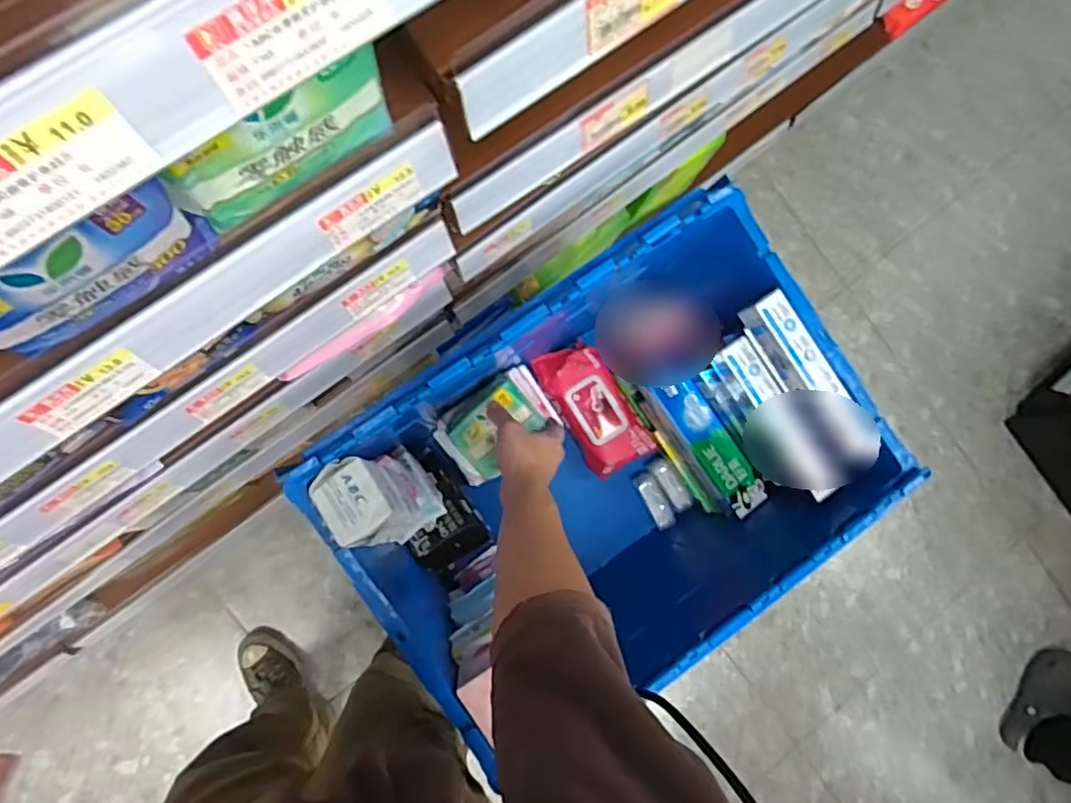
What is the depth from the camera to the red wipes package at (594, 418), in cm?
100.1
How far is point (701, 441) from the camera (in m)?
0.90
